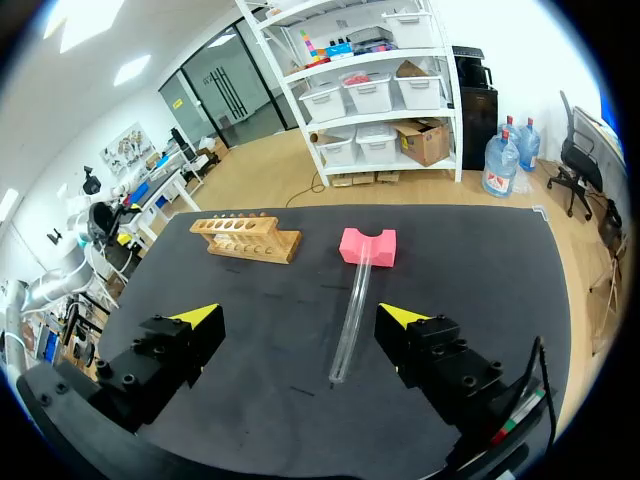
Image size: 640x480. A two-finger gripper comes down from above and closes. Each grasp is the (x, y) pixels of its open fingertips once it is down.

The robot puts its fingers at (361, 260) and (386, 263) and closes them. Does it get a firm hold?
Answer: No

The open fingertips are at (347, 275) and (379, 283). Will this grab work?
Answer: Yes

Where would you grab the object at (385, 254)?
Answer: [[349, 275], [377, 279]]

